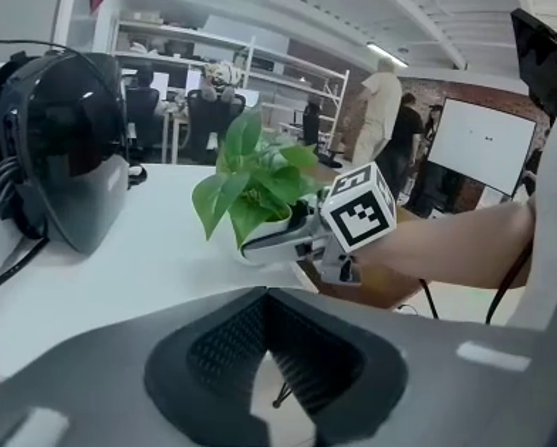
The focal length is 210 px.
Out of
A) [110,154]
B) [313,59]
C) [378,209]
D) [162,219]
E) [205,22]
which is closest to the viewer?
[378,209]

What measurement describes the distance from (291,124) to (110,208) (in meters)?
3.316

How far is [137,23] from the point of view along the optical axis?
1647mm

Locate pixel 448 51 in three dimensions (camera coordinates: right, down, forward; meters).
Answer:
(2.853, -2.612, 2.315)

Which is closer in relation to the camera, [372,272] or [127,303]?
[127,303]

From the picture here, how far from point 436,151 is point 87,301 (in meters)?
3.321

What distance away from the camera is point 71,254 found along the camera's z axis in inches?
9.35

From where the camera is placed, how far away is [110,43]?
64.87 inches

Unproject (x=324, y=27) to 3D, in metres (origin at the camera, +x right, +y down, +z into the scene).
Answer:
(0.906, -3.466, 2.891)

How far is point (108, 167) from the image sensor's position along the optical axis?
24.6 cm

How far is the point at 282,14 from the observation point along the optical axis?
8.745 ft

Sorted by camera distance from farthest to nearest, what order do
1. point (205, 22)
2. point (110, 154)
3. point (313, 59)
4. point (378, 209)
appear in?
point (313, 59) → point (205, 22) → point (110, 154) → point (378, 209)

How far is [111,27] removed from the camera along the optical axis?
5.043 ft

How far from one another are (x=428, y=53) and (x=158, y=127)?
490.0 cm

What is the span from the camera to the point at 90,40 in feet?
1.740

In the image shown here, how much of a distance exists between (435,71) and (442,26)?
1.483 meters

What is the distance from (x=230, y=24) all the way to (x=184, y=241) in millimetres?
4404

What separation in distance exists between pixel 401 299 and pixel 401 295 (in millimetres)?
12

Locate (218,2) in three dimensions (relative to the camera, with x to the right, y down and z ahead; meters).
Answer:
(-0.907, -3.368, 2.188)

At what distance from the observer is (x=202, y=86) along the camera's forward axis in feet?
4.616

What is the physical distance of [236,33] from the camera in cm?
296.9

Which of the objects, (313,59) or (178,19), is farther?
(313,59)

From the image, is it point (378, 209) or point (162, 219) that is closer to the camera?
point (378, 209)
